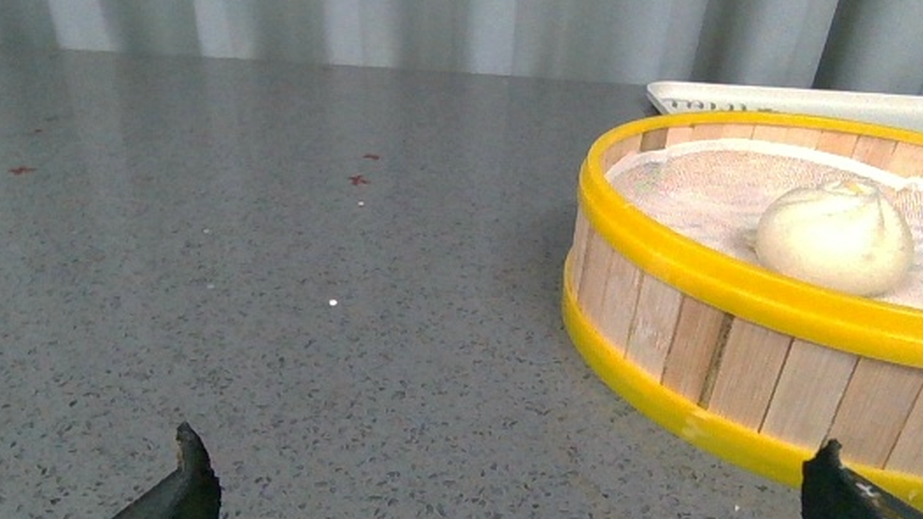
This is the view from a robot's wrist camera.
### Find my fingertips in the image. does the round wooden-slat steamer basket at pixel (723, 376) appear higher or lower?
The round wooden-slat steamer basket at pixel (723, 376) is higher in the image.

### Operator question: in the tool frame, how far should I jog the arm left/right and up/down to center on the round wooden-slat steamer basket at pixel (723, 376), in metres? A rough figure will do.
In the end effector's frame, pointing the fingers straight at the round wooden-slat steamer basket at pixel (723, 376) calls for a shift of 0.08 m to the right and 0.06 m down.

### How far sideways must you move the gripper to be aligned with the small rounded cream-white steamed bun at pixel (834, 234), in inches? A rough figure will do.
The horizontal offset in the image from the tool tip to the small rounded cream-white steamed bun at pixel (834, 234) is 6 in to the right.

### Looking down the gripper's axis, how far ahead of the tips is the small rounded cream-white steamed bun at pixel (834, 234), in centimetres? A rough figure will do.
Along where the gripper points, the separation between its tips and the small rounded cream-white steamed bun at pixel (834, 234) is 17 cm.

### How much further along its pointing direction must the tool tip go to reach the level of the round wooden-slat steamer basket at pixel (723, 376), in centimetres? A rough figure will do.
Along the gripper's pointing direction, the round wooden-slat steamer basket at pixel (723, 376) lies ahead of the fingertips by 11 cm.

